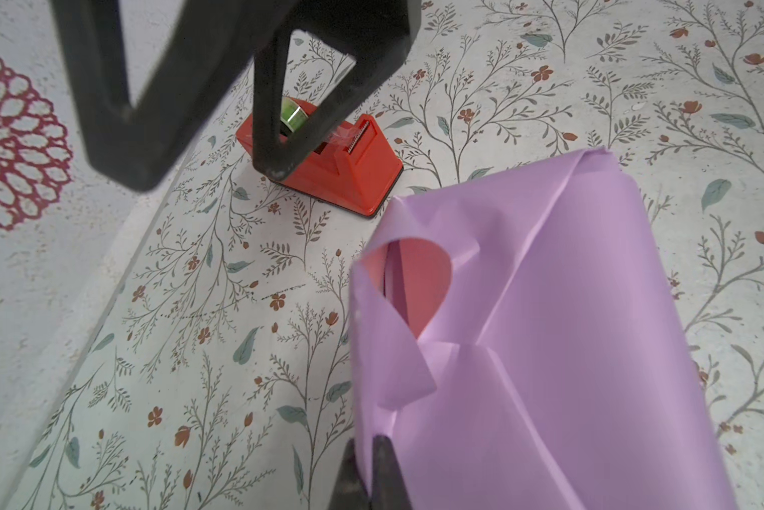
Prompt: can u tell if the paper at x=544, y=329 is left or right of gripper
Return JSON.
Response: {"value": "right"}

Prompt: How much do I need to move up or down, in my own frame, to center the gripper on the paper at x=544, y=329? In inches, please. Return JSON. Positive means up.
Response: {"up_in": 1.0}

Prompt: tcp to the paper at x=544, y=329 along the approach axis, how far
In inches, please. Return JSON.
Response: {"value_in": 0.8}

